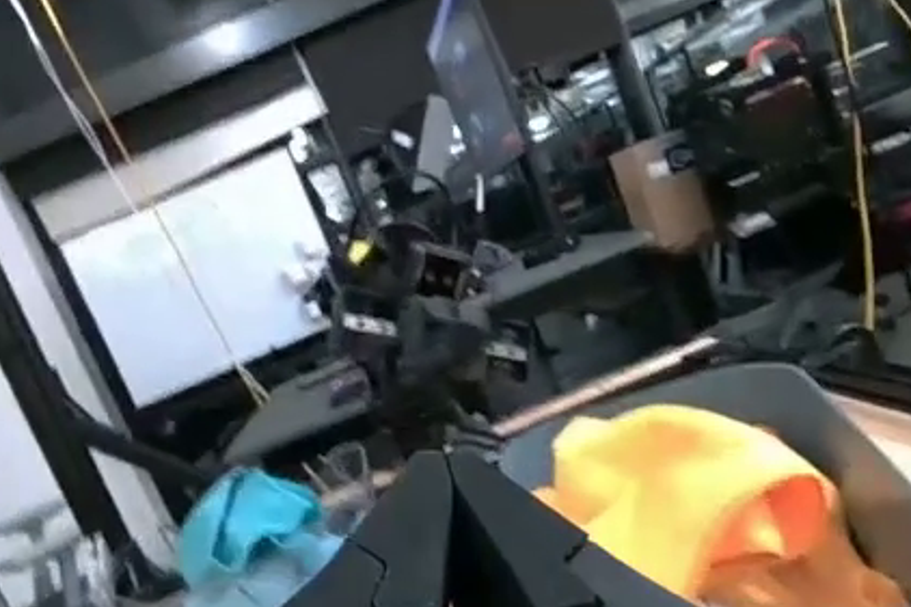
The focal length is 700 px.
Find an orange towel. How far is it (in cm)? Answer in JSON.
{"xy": [687, 491], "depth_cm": 29.3}
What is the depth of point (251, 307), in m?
3.669
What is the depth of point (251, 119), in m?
3.681
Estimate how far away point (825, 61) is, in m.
2.322
